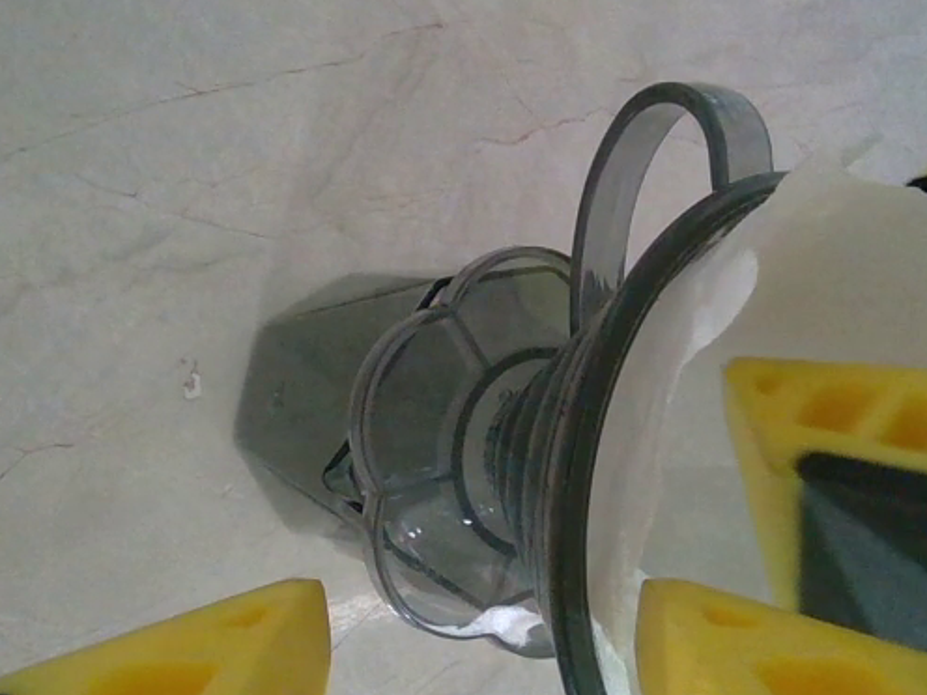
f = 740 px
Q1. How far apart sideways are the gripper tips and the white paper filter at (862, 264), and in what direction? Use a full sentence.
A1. The lateral shift required before the jaws line up with the white paper filter at (862, 264) is 6 cm to the right.

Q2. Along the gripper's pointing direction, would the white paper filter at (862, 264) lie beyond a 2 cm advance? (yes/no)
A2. yes

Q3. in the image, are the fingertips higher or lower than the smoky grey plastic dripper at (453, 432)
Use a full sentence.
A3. The fingertips are lower in the image.

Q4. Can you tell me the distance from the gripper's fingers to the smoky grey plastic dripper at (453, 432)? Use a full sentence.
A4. From the end effector fingertips to the smoky grey plastic dripper at (453, 432) it is 7 cm.

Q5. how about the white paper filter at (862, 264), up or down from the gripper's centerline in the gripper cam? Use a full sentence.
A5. In the camera picture, the jaws need to travel toward the white paper filter at (862, 264) by going up.

